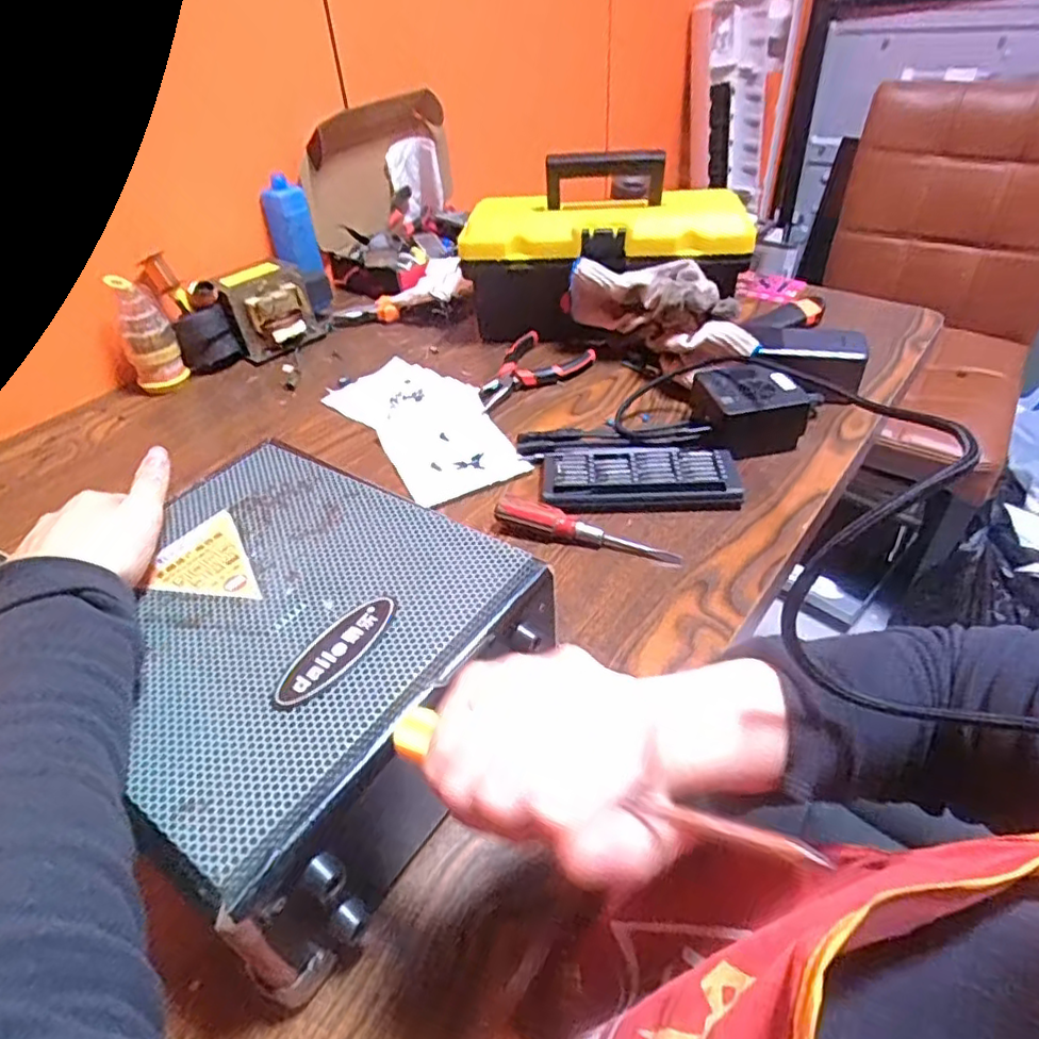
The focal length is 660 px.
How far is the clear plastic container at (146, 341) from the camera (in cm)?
69.2
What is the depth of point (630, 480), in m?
0.54
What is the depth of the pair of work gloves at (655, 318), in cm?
65.6
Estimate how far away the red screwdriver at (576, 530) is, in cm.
50.2
